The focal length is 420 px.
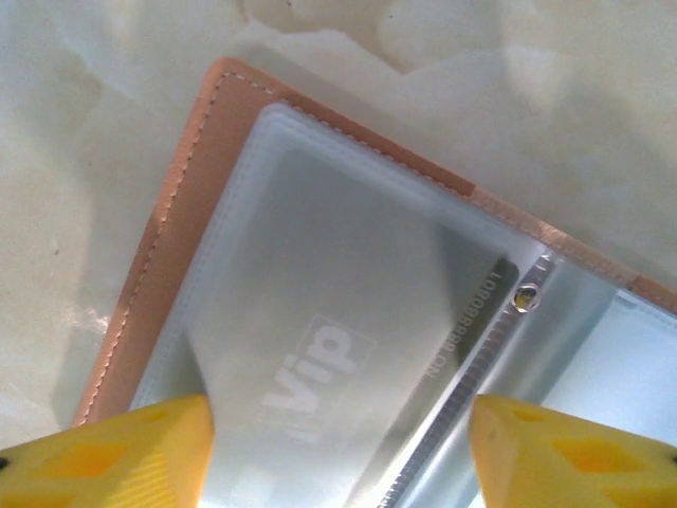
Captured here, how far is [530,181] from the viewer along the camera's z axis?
95 millimetres

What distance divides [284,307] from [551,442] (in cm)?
5.5

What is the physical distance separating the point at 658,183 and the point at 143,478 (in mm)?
121

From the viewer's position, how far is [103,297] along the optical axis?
0.097 meters

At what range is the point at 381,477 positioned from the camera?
10.0 centimetres

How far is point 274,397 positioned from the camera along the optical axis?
3.67 inches

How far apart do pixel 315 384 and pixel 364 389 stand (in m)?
0.011

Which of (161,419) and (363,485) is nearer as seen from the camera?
(161,419)

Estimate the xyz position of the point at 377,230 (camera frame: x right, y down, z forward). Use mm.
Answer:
(8, -6, 87)

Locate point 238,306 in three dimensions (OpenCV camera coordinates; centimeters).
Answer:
(-2.2, 1.0, 9.0)

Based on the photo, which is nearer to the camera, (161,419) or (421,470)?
(161,419)

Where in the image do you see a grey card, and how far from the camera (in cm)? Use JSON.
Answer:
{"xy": [317, 349], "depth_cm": 9.1}

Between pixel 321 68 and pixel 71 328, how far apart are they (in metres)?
0.083

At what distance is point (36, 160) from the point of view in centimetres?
9.0

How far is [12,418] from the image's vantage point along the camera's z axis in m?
0.102

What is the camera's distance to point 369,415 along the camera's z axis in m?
0.095

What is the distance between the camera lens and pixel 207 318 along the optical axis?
0.300 ft
